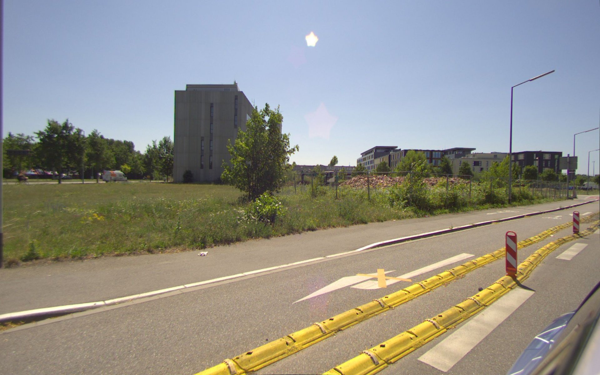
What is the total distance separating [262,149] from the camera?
663 inches

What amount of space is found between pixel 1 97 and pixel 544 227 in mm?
15488

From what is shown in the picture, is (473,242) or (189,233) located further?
(473,242)

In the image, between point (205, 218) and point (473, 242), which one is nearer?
point (473, 242)

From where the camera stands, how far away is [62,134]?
167ft

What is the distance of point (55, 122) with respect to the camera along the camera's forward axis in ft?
170

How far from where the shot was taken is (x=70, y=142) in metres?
50.9

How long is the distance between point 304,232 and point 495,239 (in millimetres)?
5359

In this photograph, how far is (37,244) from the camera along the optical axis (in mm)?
5817

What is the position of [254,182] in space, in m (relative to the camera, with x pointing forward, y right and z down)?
(17.01, -2.29, -0.10)

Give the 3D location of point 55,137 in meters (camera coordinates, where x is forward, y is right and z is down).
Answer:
(52.88, -40.99, -7.59)

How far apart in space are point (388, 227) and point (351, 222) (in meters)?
1.21

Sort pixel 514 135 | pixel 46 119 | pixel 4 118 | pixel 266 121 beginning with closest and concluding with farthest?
1. pixel 4 118
2. pixel 266 121
3. pixel 514 135
4. pixel 46 119

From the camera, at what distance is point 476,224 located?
11.5 meters

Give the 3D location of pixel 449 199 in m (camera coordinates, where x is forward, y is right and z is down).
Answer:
(16.55, 8.18, 0.80)

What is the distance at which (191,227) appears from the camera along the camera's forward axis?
313 inches

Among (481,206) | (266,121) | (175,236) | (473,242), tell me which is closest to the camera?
(175,236)

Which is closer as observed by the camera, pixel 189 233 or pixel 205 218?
pixel 189 233

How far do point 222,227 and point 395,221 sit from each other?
662cm

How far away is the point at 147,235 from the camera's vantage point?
22.0 feet

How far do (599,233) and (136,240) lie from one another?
1362 cm

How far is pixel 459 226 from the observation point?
10.9m

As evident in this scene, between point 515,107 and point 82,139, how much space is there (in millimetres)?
60970
